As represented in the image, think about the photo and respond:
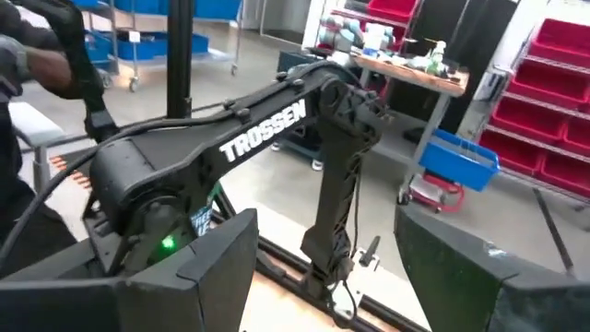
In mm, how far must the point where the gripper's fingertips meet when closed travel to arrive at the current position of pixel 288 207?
1941

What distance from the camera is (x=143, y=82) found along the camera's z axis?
10.893 feet

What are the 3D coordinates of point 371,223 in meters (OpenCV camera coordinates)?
(0.513, 0.389, 2.039)

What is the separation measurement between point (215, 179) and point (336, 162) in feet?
0.662

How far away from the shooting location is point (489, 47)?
3.115 m

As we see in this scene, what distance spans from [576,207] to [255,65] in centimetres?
448.2

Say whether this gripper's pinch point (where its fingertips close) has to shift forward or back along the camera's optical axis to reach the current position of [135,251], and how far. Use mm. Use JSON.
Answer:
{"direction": "forward", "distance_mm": 88}

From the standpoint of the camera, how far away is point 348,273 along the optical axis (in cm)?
52.3

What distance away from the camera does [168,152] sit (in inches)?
8.50

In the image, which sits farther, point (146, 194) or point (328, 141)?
point (328, 141)

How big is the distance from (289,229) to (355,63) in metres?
1.773

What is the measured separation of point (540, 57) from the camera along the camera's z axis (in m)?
2.486

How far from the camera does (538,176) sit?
2.750 metres

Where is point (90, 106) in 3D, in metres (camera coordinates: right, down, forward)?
(-0.428, -0.126, 0.609)

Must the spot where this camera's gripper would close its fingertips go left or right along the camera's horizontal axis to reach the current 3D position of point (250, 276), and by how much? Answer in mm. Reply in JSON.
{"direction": "left", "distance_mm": 25}

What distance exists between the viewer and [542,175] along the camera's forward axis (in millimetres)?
2726

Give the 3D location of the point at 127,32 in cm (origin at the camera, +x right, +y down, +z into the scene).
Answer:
(-172.4, -137.1, 299.0)

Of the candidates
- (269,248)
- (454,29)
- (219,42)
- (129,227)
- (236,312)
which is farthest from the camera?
(219,42)

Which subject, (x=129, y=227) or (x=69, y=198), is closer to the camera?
(x=129, y=227)

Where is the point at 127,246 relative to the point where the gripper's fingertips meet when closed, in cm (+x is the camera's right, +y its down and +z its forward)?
(-12.4, 3.5, 8.8)

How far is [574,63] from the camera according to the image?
93.95 inches

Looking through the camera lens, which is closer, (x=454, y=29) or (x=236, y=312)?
(x=236, y=312)

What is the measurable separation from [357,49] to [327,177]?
2.023 metres

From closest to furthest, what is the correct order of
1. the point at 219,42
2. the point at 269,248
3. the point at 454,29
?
the point at 269,248
the point at 454,29
the point at 219,42

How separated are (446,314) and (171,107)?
0.565 meters

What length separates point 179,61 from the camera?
1.695 feet

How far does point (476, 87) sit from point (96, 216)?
386.0cm
